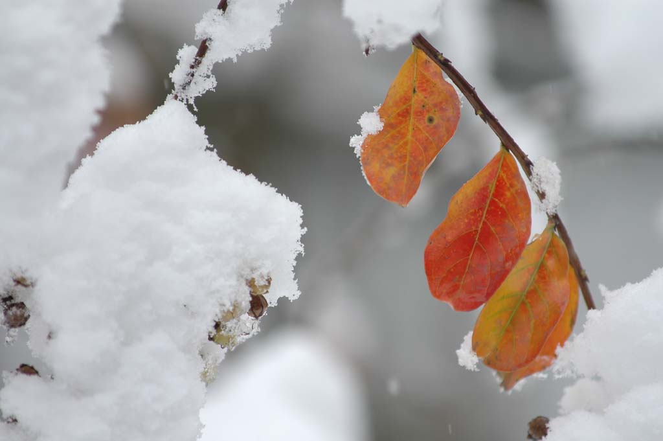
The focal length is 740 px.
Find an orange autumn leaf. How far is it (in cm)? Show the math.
Position in the image: (479, 236)
Edge pixels: (449, 303), (514, 160)
Size in the image = √((514 - 449)² + (303 - 160)²) = 157 px
True size ≈ 4.9 cm
Depth = focal length · true size / size in the image = 740 · 4.9 / 157 = 23.1 cm
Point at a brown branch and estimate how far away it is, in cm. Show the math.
Position in the image: (509, 147)
Edge pixels: (420, 33), (595, 306)
Size in the image = √((595 - 420)² + (306 - 33)²) = 324 px
True size ≈ 9.9 cm
Depth = focal length · true size / size in the image = 740 · 9.9 / 324 = 22.6 cm
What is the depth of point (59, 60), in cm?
18.4
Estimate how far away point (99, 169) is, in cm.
20.4
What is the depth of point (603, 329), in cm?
24.0
